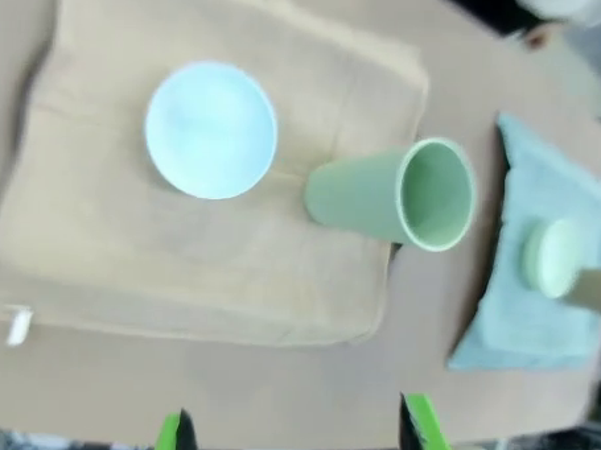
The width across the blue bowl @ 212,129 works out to 11.6 cm.
